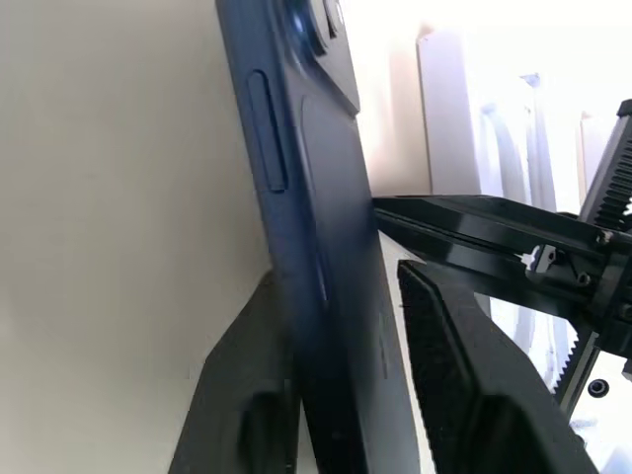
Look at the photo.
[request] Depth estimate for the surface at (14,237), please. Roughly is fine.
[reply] ~7cm
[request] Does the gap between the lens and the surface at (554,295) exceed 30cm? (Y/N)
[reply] N
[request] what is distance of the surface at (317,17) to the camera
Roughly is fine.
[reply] ~7cm
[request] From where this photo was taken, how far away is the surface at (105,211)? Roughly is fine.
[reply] ~8cm
